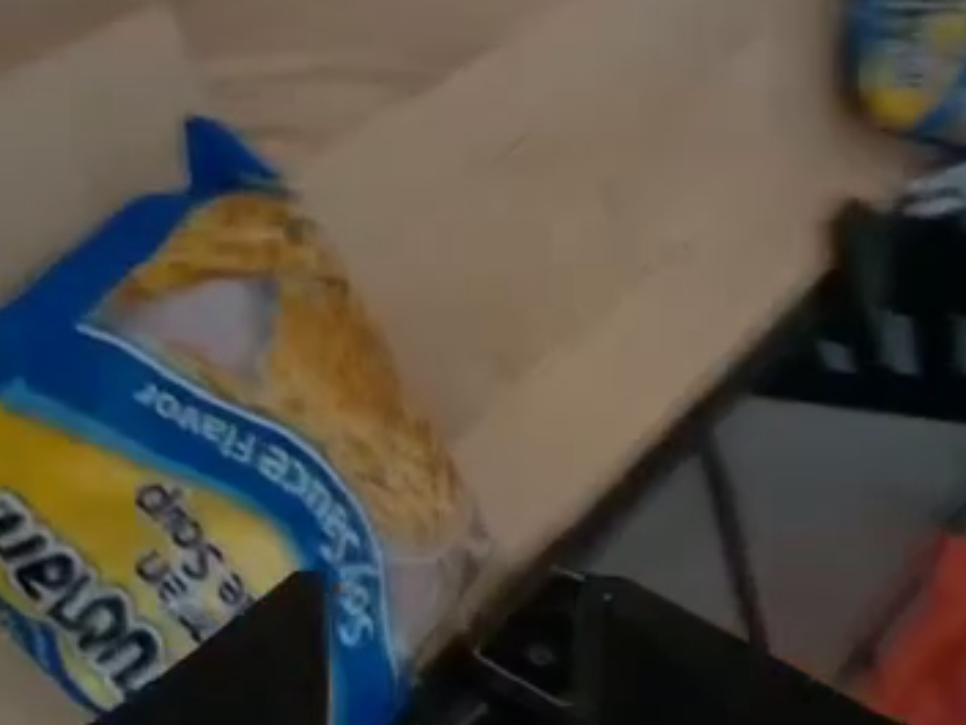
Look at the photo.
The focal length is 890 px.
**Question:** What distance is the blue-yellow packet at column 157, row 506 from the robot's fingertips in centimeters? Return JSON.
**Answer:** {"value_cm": 8.7}

